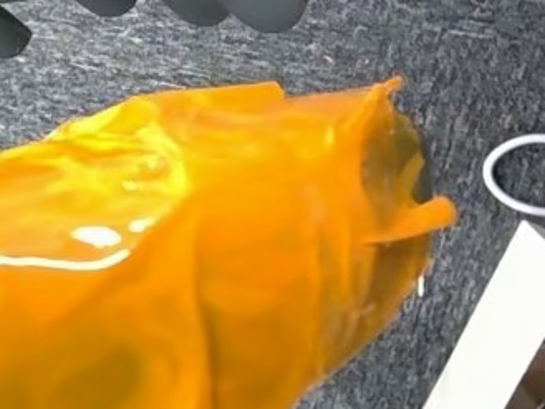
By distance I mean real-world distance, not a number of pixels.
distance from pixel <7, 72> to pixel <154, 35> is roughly 6.8 inches
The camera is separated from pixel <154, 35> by 27.3 inches.
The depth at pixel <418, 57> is 25.5 inches.
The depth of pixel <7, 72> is 28.7 inches.
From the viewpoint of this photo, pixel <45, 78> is 28.4 inches away.
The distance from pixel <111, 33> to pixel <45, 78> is 3.5 inches.
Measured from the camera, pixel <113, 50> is 27.7 inches away.
